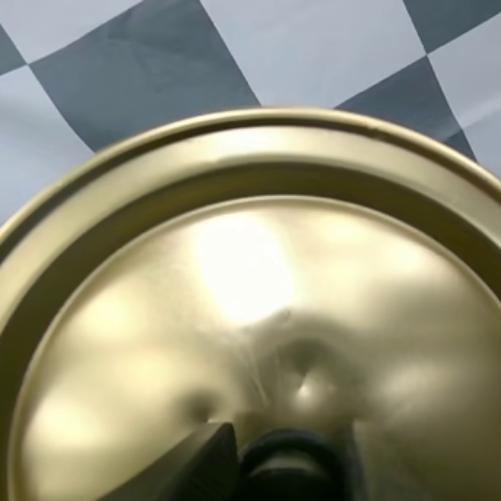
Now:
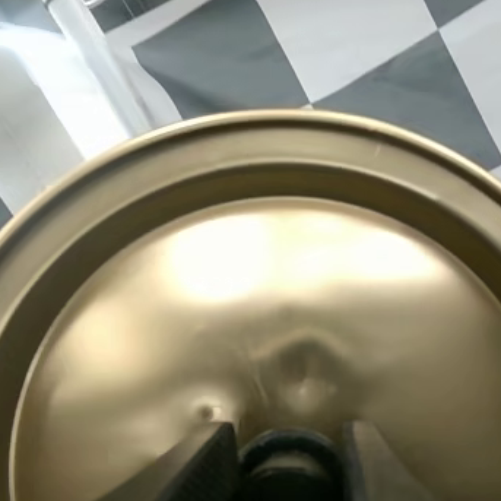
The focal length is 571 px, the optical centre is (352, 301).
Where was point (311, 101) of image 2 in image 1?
[28, 62]
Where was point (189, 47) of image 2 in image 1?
out of view
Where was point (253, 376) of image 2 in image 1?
moved
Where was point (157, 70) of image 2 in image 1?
out of view
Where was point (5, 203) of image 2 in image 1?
out of view
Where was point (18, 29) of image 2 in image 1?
out of view
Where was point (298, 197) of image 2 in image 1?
moved
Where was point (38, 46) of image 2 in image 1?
out of view
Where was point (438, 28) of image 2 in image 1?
out of view
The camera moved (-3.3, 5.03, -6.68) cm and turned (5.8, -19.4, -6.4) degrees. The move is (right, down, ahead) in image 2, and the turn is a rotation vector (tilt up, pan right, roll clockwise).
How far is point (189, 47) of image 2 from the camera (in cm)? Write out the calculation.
Match in image 1: out of view, so can't triangulate
Estimated depth ≈ 65.5 cm
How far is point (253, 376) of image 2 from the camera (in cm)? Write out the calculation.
Match in image 1: it moved, so can't triangulate
Estimated depth ≈ 14.0 cm
